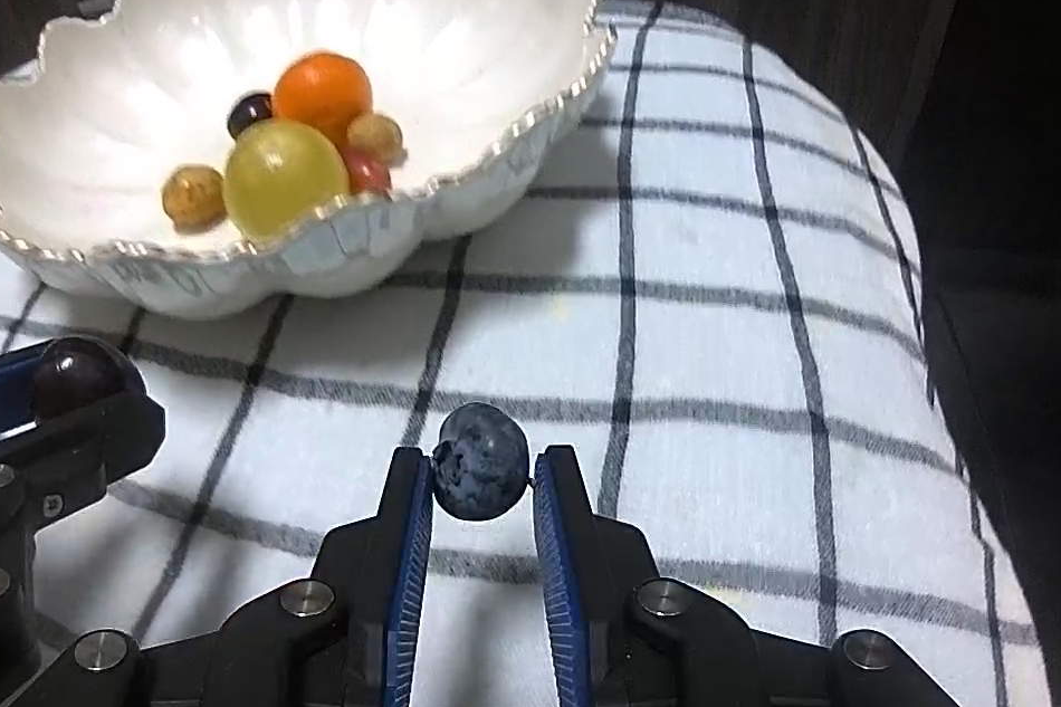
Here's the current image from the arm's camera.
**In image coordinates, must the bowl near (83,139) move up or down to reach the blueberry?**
down

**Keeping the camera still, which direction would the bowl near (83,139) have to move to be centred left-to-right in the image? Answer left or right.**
right

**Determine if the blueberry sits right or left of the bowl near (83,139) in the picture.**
right

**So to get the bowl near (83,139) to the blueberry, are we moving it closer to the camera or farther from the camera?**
closer

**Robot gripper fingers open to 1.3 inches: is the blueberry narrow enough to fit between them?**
yes

